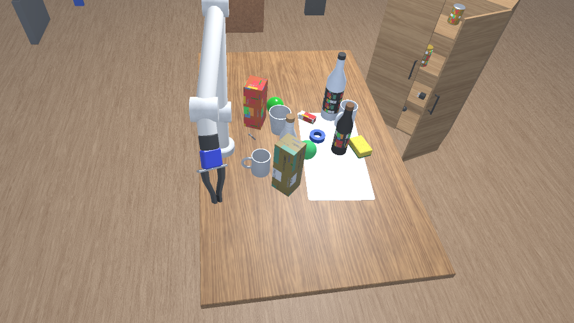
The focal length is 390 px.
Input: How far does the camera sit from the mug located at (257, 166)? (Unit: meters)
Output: About 1.36 m
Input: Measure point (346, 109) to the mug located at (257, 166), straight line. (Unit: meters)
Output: About 0.38 m
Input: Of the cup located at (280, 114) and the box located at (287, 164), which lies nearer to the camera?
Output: The box
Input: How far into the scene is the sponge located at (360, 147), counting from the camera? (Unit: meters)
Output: About 1.50 m
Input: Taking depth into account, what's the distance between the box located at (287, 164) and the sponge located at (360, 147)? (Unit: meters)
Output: About 0.39 m
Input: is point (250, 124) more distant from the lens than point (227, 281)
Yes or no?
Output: Yes
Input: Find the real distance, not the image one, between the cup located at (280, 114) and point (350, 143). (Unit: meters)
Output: About 0.30 m
